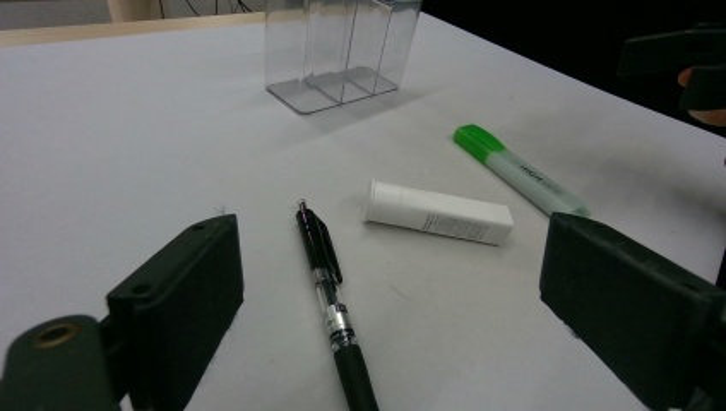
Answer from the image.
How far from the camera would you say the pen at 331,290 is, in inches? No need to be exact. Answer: 7 inches
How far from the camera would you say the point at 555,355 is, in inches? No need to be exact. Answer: 7 inches
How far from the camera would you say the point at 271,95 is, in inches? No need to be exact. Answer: 13 inches
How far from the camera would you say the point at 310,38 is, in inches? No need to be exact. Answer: 10 inches
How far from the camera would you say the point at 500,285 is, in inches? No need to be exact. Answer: 8 inches
